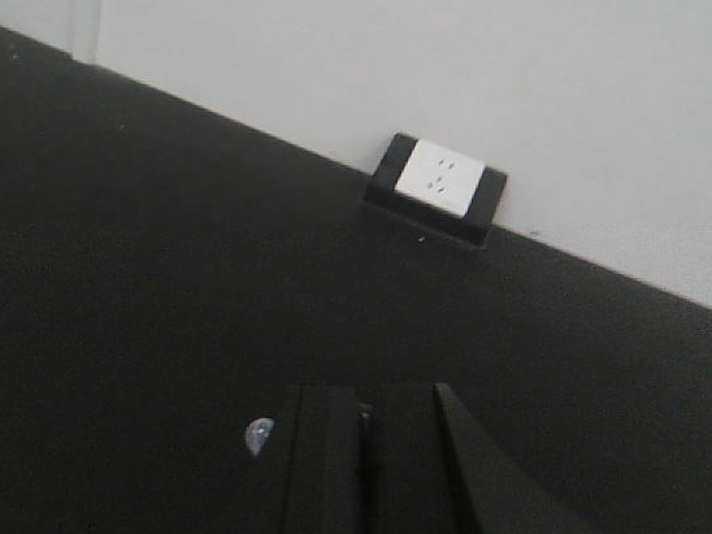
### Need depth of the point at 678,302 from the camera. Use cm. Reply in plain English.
From the lens, the point at 678,302 is about 75.0 cm away.

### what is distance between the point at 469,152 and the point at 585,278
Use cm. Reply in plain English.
The segment joining the point at 469,152 and the point at 585,278 has a length of 20.0 cm.

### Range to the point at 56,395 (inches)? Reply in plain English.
The depth of the point at 56,395 is 14.9 in.

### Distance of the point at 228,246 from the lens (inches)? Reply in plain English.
From where the picture was taken, the point at 228,246 is about 22.5 in away.

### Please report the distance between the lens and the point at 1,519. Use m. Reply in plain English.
Relative to the camera, the point at 1,519 sits at a depth of 0.307 m.

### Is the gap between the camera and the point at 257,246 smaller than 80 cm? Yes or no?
Yes.

